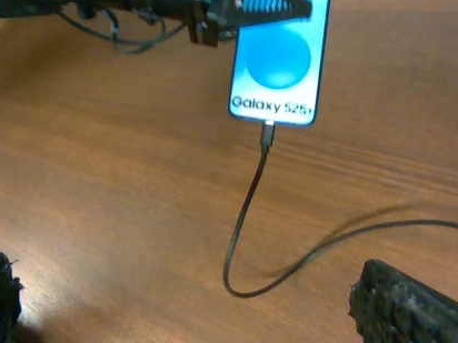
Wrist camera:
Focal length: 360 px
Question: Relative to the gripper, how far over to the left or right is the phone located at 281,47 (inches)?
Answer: 3.1 inches right

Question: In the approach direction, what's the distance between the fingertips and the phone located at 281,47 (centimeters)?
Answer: around 24.7 centimeters

